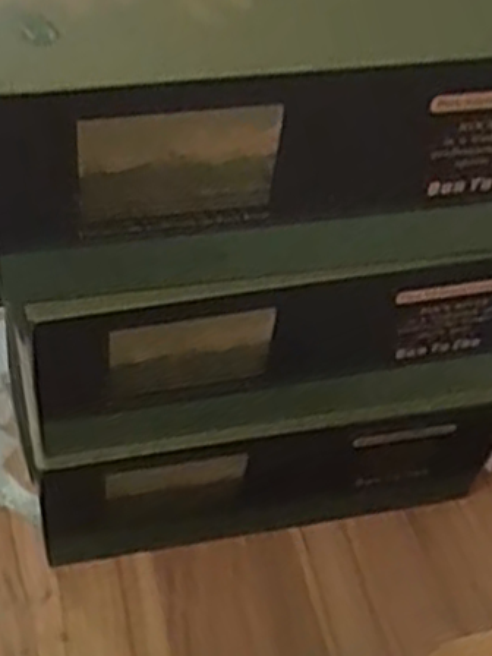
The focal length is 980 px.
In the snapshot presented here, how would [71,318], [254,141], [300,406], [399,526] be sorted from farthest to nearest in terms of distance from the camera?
1. [399,526]
2. [300,406]
3. [71,318]
4. [254,141]

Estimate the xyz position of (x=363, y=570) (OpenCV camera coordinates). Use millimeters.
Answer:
(88, 180, 729)

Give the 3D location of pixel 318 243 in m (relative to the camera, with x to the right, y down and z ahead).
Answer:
(0.038, -0.044, 0.520)

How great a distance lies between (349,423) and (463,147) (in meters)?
0.217

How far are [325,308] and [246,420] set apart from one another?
100mm

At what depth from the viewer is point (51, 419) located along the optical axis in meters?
0.571

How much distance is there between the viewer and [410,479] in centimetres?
72.3

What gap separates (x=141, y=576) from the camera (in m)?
0.696

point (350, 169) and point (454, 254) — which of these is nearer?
point (350, 169)

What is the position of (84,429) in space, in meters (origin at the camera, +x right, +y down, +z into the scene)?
(-0.097, 0.061, 0.585)

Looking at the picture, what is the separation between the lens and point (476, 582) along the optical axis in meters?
0.743

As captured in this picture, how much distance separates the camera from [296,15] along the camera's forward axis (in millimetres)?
485

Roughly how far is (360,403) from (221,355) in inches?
4.53

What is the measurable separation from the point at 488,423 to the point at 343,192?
261mm

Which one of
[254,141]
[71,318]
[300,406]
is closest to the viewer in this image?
[254,141]

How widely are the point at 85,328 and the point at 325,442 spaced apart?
208 mm

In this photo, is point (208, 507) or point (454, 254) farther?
point (208, 507)

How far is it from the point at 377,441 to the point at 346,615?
0.463 feet

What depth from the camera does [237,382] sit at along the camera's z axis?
1.937 feet

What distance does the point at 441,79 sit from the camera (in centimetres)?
46.3

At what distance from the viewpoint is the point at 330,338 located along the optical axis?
582 millimetres

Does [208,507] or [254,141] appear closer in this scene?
[254,141]

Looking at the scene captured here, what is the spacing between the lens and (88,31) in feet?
1.527
